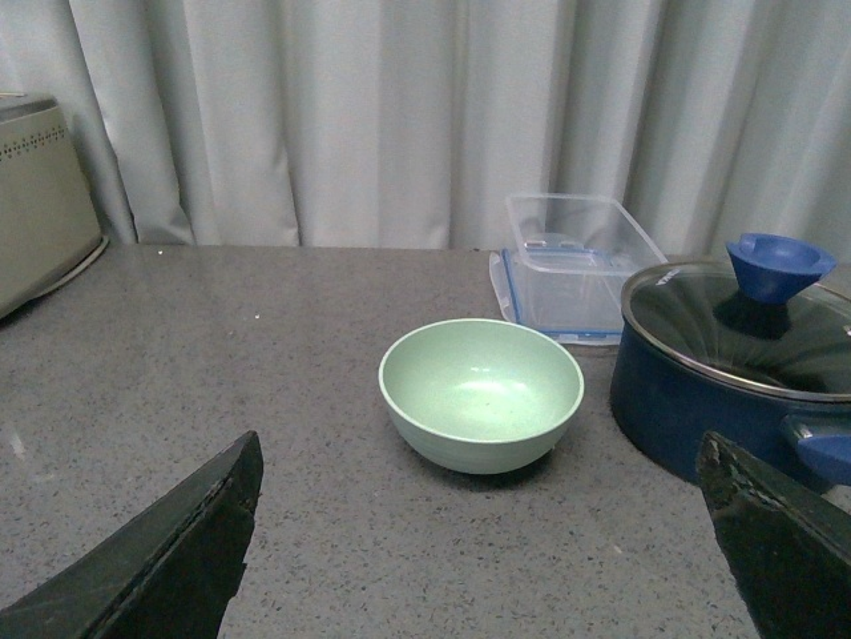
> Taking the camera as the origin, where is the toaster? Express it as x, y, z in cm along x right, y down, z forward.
-41.5, -9.7, 58.1
